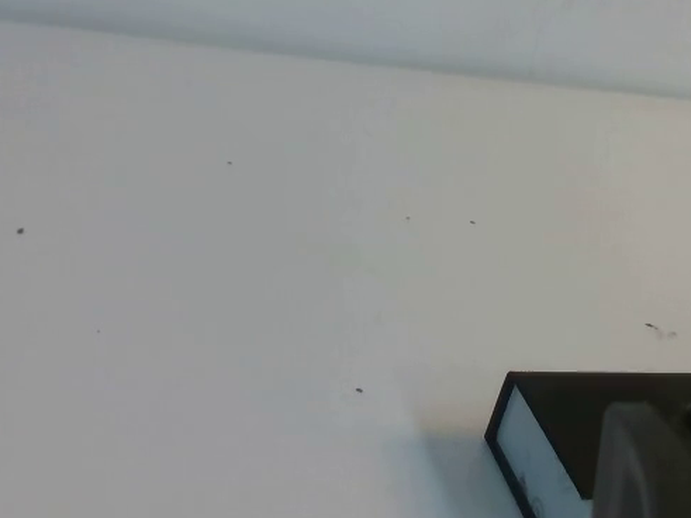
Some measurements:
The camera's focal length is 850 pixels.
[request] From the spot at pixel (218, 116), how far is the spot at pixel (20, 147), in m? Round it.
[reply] about 0.13 meters
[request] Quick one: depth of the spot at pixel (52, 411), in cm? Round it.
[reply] about 31 centimeters
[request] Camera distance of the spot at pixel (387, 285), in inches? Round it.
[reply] about 16 inches
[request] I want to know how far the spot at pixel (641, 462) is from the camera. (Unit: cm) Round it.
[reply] about 9 centimeters
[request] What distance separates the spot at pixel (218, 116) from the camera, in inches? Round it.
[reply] about 22 inches
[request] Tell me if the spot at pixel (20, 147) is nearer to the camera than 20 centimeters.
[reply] nope
